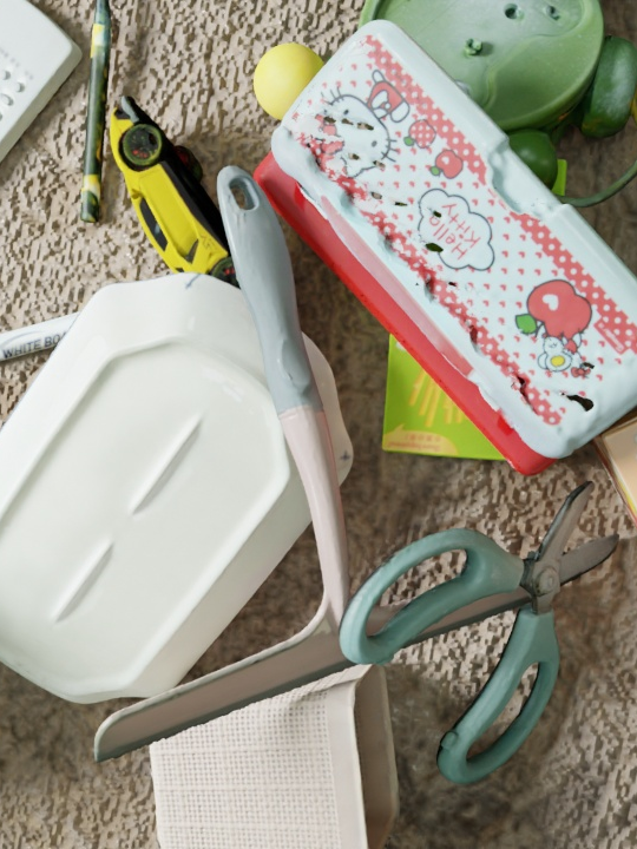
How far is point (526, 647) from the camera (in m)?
0.534
